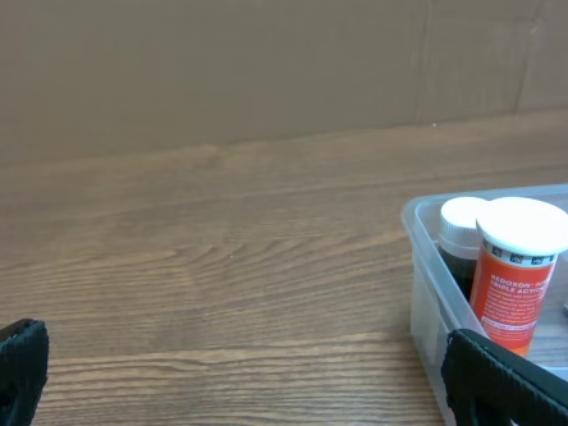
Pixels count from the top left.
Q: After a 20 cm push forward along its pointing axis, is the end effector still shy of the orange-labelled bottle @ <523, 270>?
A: No
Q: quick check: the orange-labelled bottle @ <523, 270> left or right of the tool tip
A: Right
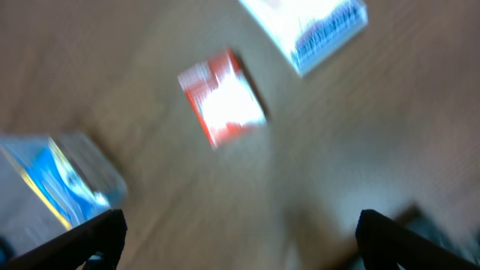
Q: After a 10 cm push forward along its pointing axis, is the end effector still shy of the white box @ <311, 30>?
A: Yes
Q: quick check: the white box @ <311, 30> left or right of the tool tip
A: Right
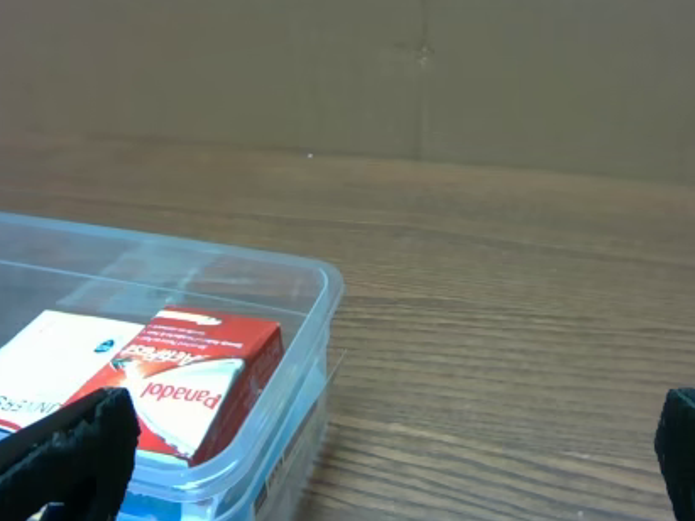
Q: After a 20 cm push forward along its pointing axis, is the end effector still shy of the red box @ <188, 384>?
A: No
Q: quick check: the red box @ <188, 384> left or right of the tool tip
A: Left
